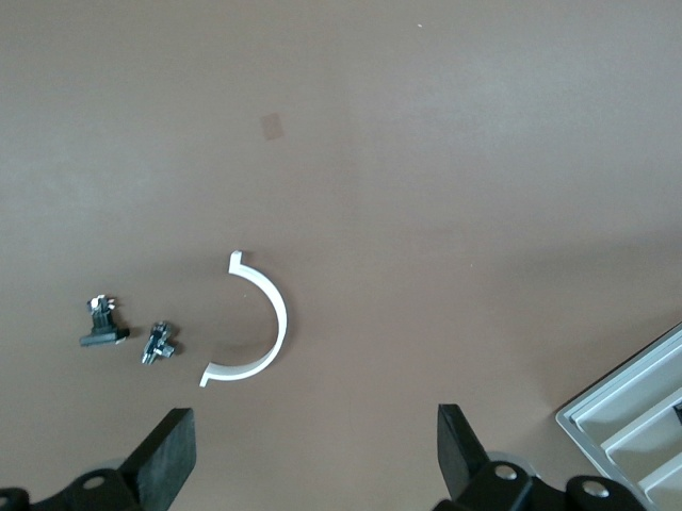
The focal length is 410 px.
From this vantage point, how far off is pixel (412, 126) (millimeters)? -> 515 mm.
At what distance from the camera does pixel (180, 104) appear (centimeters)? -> 51.0 cm.
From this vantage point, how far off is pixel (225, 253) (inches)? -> 21.6 in.
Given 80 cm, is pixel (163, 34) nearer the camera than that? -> Yes.
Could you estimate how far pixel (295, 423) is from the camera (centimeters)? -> 59.9 cm.
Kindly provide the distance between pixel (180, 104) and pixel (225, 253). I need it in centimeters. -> 19.4 cm.
